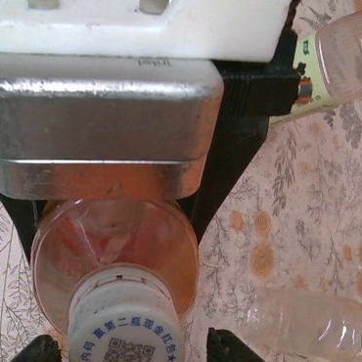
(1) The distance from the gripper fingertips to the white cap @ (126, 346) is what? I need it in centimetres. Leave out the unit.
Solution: 0.6
